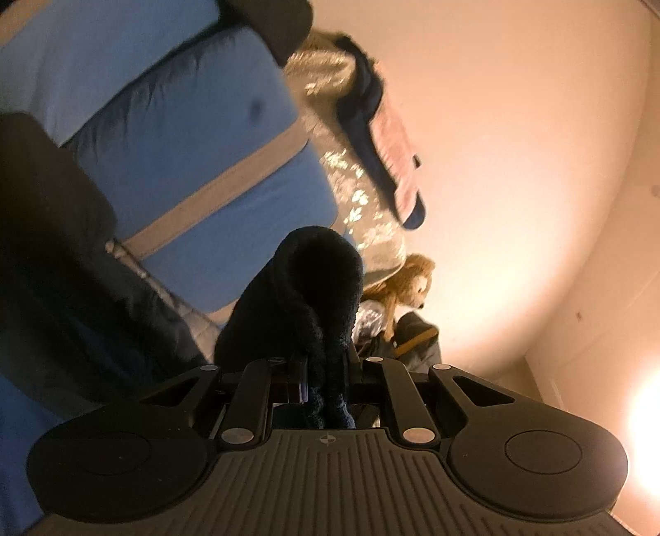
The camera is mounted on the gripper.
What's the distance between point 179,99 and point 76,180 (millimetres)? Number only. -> 148
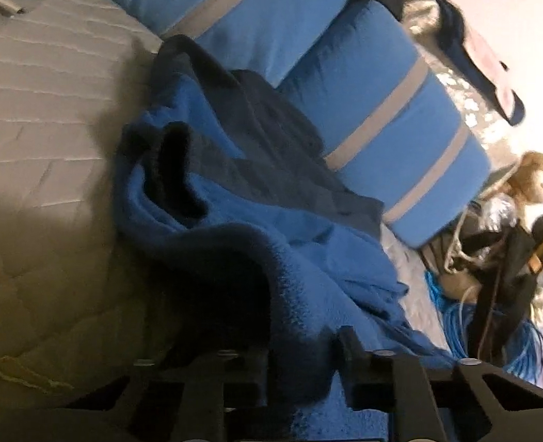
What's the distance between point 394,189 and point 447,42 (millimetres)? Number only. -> 347
